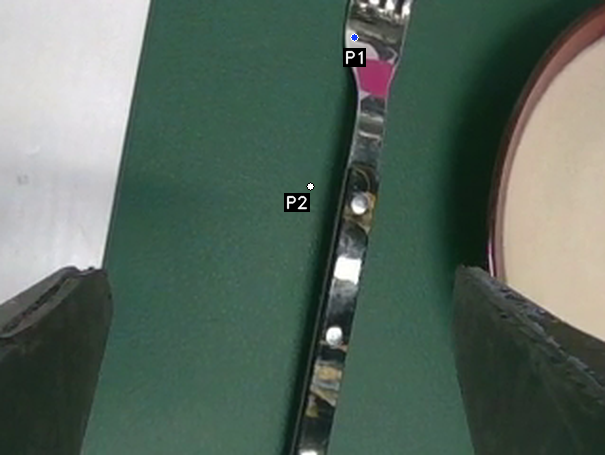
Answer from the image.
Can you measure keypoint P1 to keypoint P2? approximately 5.6 cm
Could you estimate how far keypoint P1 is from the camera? approximately 26.2 cm
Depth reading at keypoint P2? approximately 26.1 cm
